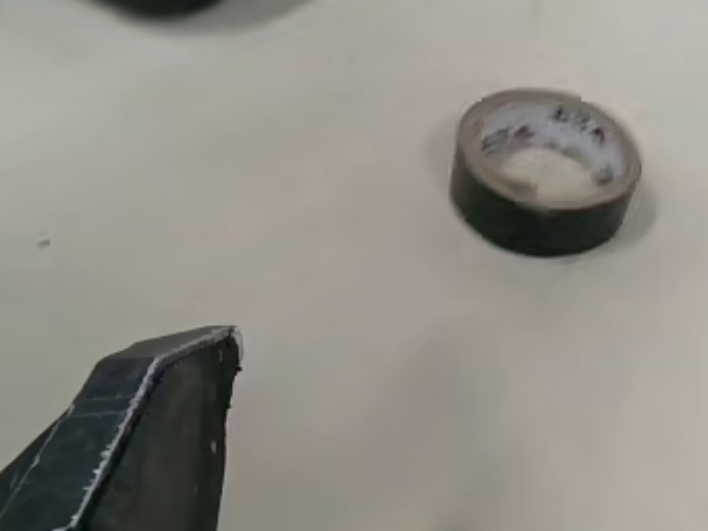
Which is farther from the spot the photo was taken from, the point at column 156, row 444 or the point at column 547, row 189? point at column 547, row 189
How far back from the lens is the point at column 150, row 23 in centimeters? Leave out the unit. 28.2
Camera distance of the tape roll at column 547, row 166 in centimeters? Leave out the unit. 22.9
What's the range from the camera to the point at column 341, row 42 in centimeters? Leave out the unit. 28.1
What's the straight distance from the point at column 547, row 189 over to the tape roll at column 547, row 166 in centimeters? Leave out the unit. 0.9
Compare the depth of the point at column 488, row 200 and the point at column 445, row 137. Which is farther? point at column 445, row 137
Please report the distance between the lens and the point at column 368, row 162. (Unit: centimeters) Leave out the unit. 24.0
